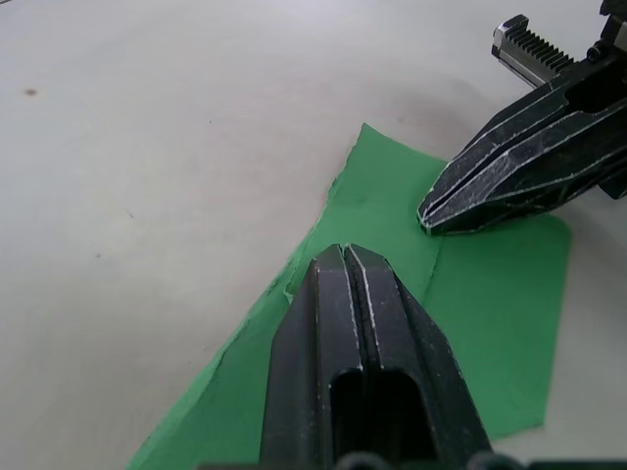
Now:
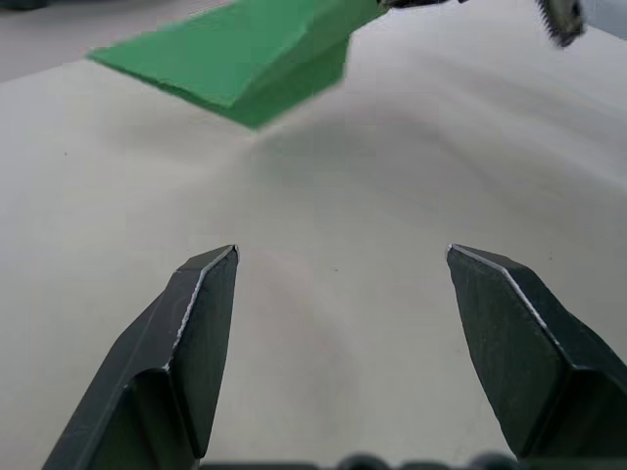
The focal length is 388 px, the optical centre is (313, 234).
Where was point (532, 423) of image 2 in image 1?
on the gripper
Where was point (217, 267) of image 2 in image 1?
on the gripper
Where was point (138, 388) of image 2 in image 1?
on the gripper
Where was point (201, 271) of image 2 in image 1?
on the gripper
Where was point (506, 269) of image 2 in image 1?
on the gripper
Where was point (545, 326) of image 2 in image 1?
on the gripper
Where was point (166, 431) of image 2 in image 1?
on the gripper
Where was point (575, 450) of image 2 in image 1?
on the gripper
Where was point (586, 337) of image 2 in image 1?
on the gripper
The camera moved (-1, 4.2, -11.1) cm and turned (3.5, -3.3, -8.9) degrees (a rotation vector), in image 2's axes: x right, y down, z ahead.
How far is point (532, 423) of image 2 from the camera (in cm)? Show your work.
In image 1: it moves with the camera, so can't triangulate
Depth ≈ 6.4 cm
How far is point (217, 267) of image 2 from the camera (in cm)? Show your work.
In image 1: it moves with the camera, so can't triangulate
Depth ≈ 8.0 cm
